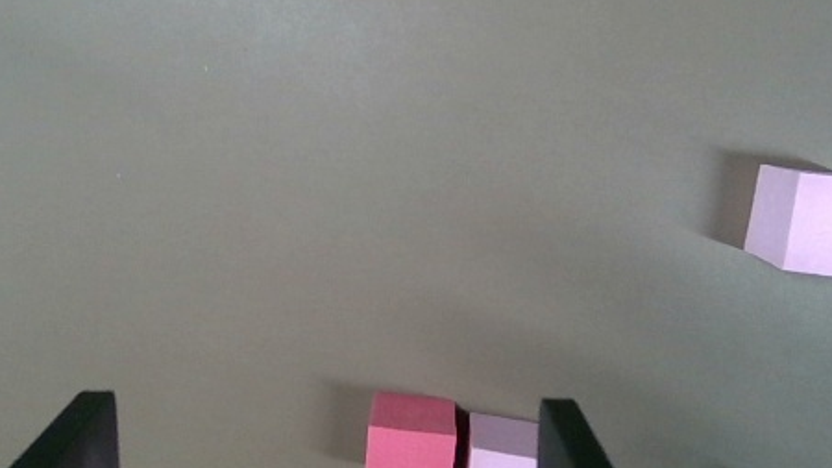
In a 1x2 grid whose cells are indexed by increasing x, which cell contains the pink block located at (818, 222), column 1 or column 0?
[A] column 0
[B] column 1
[B]
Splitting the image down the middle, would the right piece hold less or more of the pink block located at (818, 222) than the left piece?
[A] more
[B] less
[A]
